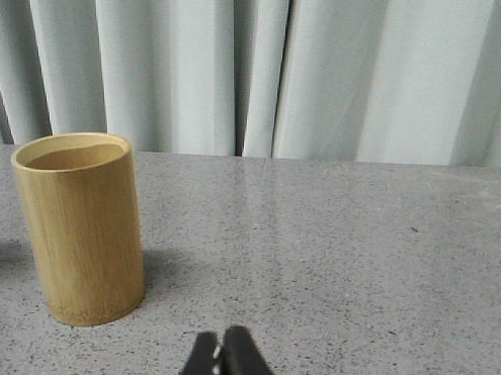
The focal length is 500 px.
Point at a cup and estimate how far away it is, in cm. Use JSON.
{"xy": [75, 177], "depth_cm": 32.1}
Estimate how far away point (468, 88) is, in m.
0.617
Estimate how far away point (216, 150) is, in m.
0.705
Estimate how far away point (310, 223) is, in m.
0.527
